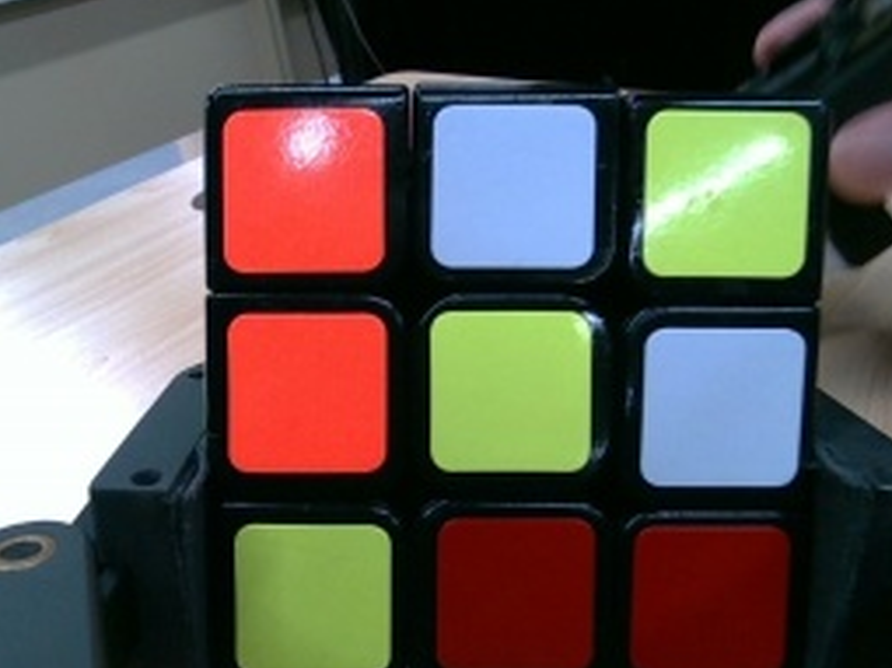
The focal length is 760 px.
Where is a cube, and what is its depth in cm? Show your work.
Pixel: (512, 386)
Edges: (206, 383), (808, 393)
Span in pixels = √((808 - 206)² + (393 - 383)²) = 602 px
True span ≈ 6.2 cm
Distance from the camera = focal length × true span / span in pixels = 760 × 6.2 / 602 = 7.8 cm
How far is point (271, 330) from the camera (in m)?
0.078
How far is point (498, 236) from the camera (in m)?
0.076
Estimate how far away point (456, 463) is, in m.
0.079
